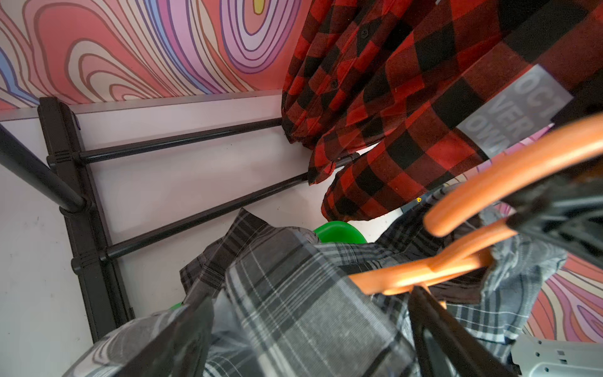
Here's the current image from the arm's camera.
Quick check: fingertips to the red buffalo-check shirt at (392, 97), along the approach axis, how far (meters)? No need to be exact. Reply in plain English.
About 0.25 metres, forward only.
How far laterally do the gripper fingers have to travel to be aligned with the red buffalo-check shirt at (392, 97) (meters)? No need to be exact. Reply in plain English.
0.13 metres right.
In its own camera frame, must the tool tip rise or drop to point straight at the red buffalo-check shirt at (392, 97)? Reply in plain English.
Move up in the image.
